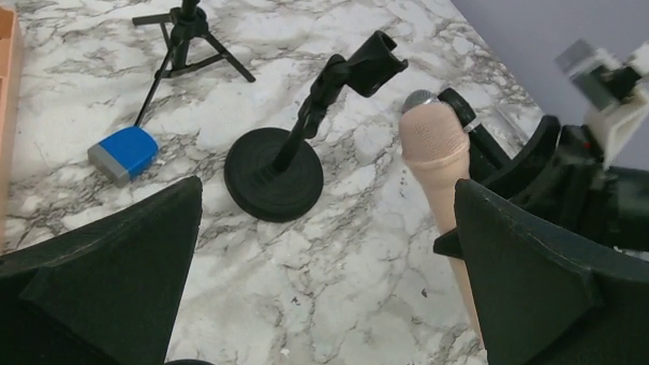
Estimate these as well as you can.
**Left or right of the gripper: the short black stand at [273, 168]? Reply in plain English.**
That's left.

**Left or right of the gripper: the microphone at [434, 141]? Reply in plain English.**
That's right.

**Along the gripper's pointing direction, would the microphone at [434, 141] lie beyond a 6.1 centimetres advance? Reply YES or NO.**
YES

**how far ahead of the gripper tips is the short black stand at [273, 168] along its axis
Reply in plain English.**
18.5 centimetres ahead.

